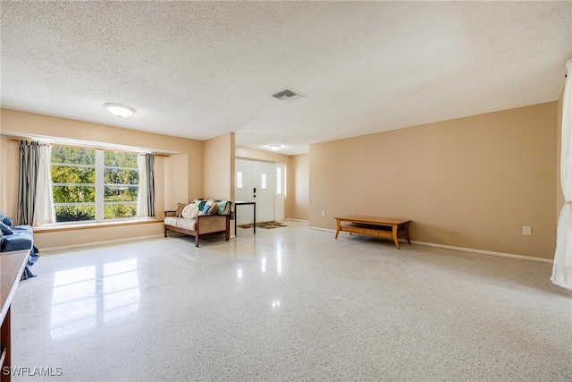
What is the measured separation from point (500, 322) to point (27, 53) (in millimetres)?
4687

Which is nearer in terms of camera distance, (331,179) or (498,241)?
(498,241)

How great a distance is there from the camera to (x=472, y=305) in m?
2.06

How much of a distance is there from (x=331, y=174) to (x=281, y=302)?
4229 millimetres

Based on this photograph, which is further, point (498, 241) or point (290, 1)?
point (498, 241)

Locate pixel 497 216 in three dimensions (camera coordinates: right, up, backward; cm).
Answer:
(339, -40, -363)

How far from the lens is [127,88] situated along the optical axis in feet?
9.21

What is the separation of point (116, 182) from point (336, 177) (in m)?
5.12

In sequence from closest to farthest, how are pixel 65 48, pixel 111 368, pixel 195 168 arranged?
pixel 111 368, pixel 65 48, pixel 195 168

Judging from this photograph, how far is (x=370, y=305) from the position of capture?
206 centimetres

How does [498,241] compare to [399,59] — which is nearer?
[399,59]

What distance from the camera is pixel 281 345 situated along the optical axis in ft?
5.01

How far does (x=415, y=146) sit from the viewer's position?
14.7ft

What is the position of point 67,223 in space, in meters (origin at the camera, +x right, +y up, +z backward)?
(-4.24, -0.62, -4.40)

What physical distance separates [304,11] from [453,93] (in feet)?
8.26

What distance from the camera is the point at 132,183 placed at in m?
5.29

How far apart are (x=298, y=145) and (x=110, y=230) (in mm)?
4786

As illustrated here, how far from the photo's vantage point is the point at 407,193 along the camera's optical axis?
4.57 metres

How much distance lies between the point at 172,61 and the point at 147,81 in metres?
0.65

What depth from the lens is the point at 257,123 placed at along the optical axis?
14.3 ft

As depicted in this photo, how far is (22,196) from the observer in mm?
3881

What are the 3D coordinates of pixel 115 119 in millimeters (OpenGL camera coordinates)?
(-3039, 1276, -4043)

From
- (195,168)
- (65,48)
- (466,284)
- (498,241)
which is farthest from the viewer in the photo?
(195,168)
